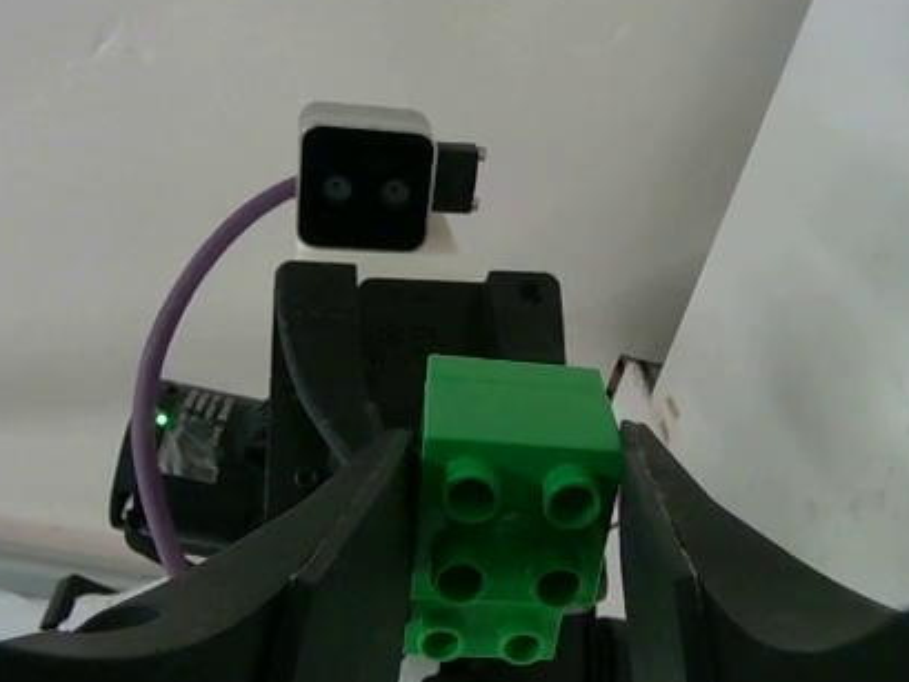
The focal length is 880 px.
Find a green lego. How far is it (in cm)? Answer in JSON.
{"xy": [518, 480], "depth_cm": 13.3}
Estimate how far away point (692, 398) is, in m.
0.607
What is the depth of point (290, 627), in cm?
7.3
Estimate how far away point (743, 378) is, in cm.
53.8
